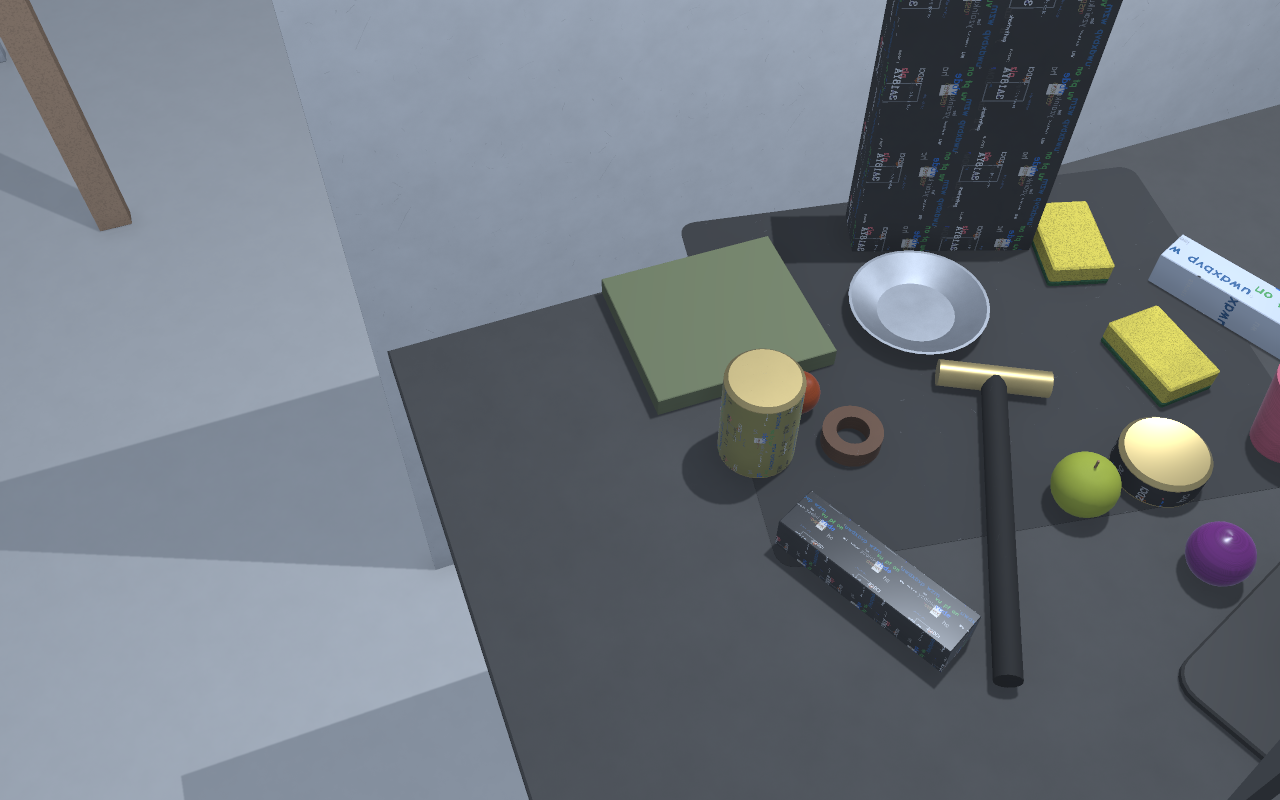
Give me the direct distance from the can at column 1161, row 461 to the box at column 712, row 319. (Unit: cm) Leave out the unit.
45

Give me the direct distance from pixel column 697, row 24 to the sponge at column 1071, row 246. (Unit: cm) Leave out the unit.
50

Give me the direct distance from pixel column 266, row 413 to pixel column 917, row 227. (Unit: cm) Leave out the unit.
149

Give me the direct distance from pixel column 1086, row 148 to pixel column 153, row 389. (Unit: cm) Leave out the unit.
180

Give me the direct distance from pixel column 7, row 4 to pixel column 751, row 322. (Unit: cm) Leave out the unit.
174

Out of the can at column 1161, row 461 and the sponge at column 1071, row 246, which is closer in?
can

How much further from the camera does pixel column 7, row 4 appear to be than the box at column 712, row 319? (Unit: cm) Leave out the unit.
96

